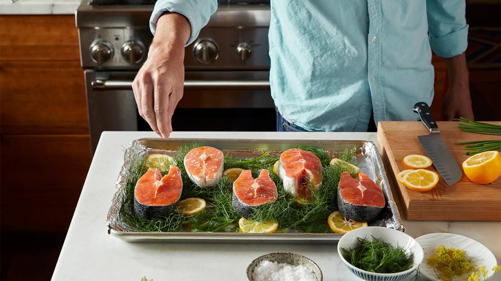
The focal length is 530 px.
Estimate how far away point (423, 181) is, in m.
1.09
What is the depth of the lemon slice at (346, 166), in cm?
118.3
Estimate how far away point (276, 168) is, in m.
1.19
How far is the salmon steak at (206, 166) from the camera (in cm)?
114.5
